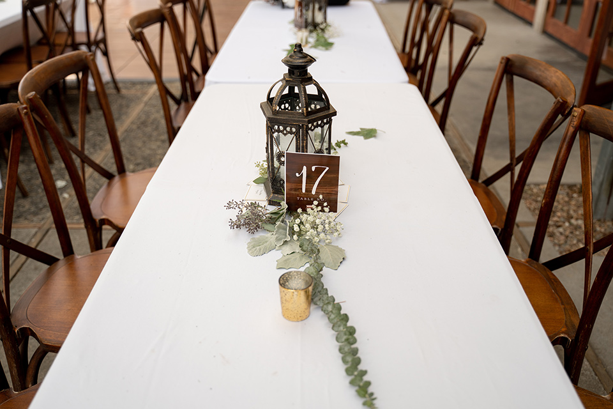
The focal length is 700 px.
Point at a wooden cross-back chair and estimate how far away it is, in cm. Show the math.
Location: (526, 156)
Edge pixels: (505, 252), (539, 62)
Size in the image = sqrt((539 - 505)^2 + (252 - 62)^2) = 193 px
Real size: about 42.4 cm
Depth = focal length * real size / size in the image = 700 * 42.4 / 193 = 153.8 cm
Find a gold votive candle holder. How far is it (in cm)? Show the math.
Location: (295, 294)
Edge pixels: (295, 270), (295, 320)
Size in the image = 320 - 270 = 50 px
Real size: about 7.1 cm
Depth = focal length * real size / size in the image = 700 * 7.1 / 50 = 99.4 cm
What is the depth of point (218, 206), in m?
1.24
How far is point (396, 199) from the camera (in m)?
1.26
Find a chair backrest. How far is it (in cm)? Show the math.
Location: (60, 140)
Edge pixels: (58, 56), (100, 248)
Size in the image = sqrt((100 - 58)^2 + (248 - 56)^2) = 197 px
Real size: about 43.4 cm
Depth = focal length * real size / size in the image = 700 * 43.4 / 197 = 154.2 cm
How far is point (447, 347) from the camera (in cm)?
98.3
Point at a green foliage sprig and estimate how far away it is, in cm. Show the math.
Location: (364, 132)
Edge pixels: (345, 132), (382, 131)
Size in the image = sqrt((382 - 345)^2 + (132 - 131)^2) = 37 px
Real size: about 7.9 cm
Depth = focal length * real size / size in the image = 700 * 7.9 / 37 = 149.5 cm
